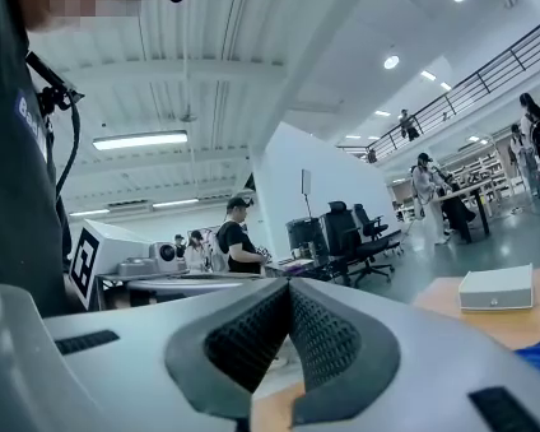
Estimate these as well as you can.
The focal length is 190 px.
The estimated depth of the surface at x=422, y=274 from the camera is 1.8 metres.
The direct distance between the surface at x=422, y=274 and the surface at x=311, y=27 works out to 2.8 metres.
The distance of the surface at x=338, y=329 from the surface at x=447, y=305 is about 0.8 metres.
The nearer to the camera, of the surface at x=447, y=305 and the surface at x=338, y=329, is the surface at x=338, y=329.
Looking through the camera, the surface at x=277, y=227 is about 3.1 metres away.
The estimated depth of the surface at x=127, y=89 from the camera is 1.6 metres.
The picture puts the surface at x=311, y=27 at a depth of 1.1 metres.
